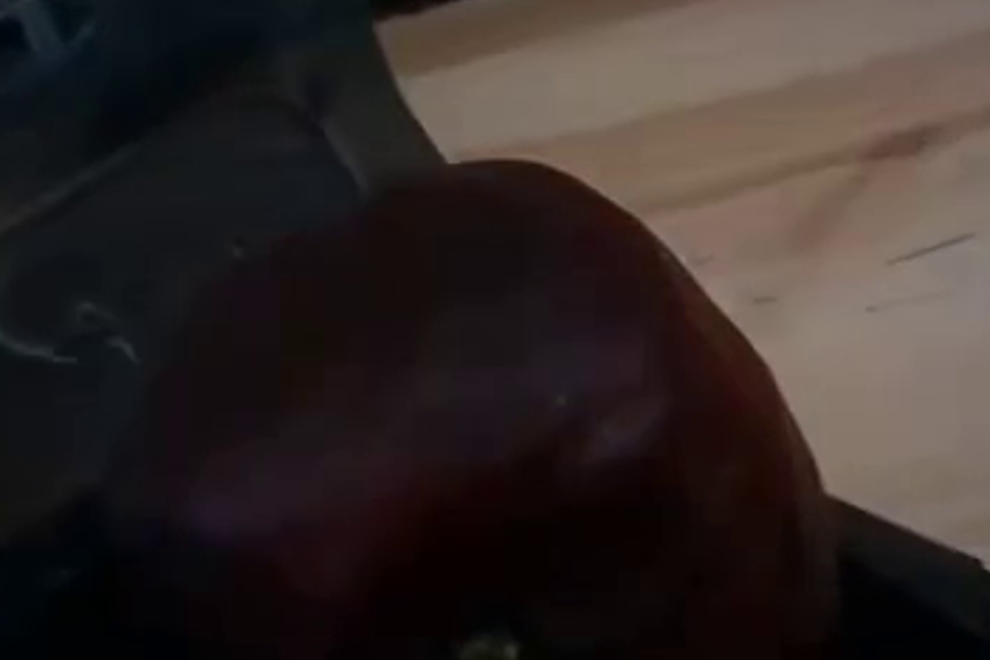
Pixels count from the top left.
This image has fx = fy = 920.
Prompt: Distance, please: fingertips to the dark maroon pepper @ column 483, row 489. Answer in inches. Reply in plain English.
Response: Looks like 1.7 inches.

